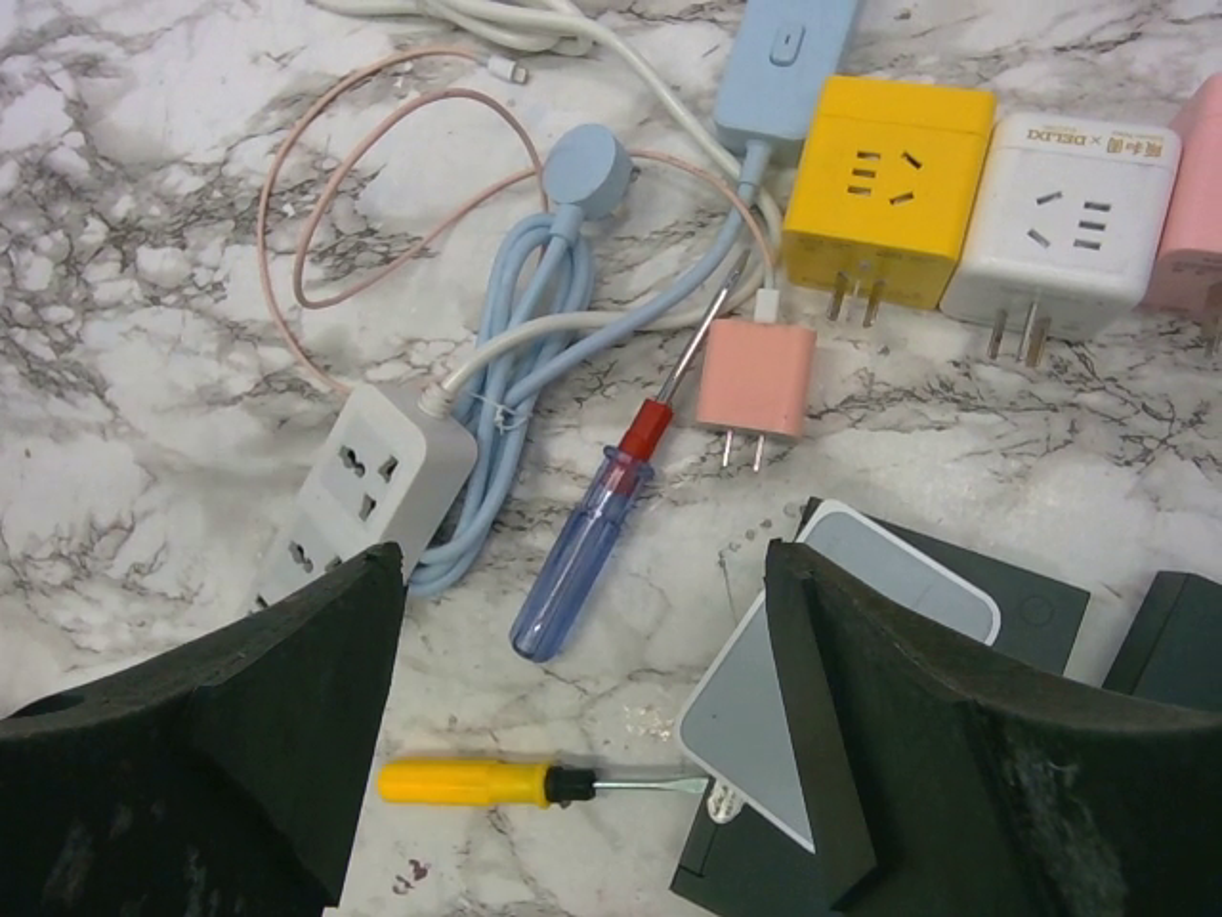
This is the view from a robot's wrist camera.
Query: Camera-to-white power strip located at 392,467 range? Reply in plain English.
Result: Looking through the camera, the white power strip located at 392,467 is about 29.7 centimetres away.
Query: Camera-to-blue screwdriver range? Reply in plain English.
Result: Looking through the camera, the blue screwdriver is about 30.9 centimetres away.
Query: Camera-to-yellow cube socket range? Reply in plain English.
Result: Looking through the camera, the yellow cube socket is about 25.2 centimetres away.
